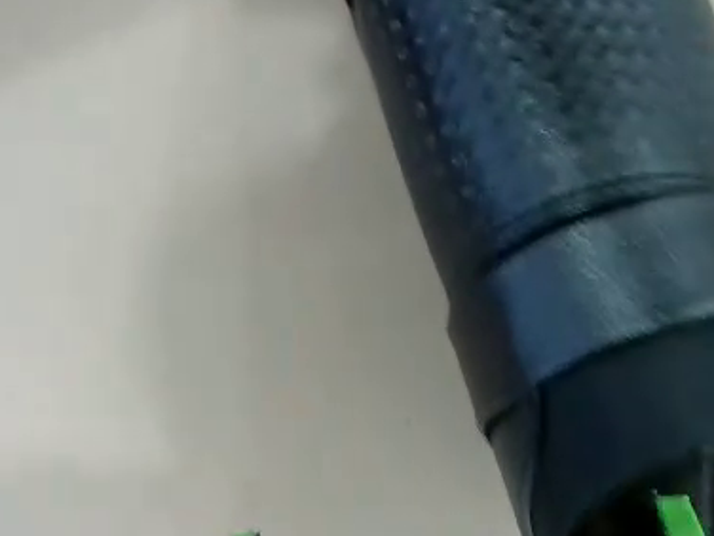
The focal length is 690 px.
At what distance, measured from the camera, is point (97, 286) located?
193mm

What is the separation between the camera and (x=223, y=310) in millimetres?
195

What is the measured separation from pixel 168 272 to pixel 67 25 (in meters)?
0.08

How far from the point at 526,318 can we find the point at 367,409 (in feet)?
0.33

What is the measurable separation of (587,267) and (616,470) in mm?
34

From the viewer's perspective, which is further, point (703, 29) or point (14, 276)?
point (14, 276)

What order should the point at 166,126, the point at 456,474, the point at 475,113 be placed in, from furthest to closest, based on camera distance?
the point at 456,474
the point at 166,126
the point at 475,113

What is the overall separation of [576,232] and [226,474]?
14.6 cm

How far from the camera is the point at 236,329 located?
0.645 feet

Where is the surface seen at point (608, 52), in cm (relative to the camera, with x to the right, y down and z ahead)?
(4.4, -4.0, 11.6)

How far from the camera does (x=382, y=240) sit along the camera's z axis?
0.19 m

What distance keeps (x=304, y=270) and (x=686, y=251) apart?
4.35 inches

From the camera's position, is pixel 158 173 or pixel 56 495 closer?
pixel 158 173

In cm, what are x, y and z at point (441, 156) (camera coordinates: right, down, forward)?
(1.6, -2.1, 12.8)

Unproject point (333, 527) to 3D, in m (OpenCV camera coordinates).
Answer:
(-0.009, 0.085, 0.217)

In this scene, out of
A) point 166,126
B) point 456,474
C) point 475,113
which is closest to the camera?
point 475,113

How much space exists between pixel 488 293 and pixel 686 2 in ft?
0.24

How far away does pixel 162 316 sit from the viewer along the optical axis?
0.20 metres

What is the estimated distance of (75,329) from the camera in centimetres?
19.7

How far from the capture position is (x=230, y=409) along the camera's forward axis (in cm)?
20.4

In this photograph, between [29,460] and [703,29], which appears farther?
[29,460]

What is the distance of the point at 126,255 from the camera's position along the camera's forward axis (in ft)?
0.62

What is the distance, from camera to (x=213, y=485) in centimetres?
21.2
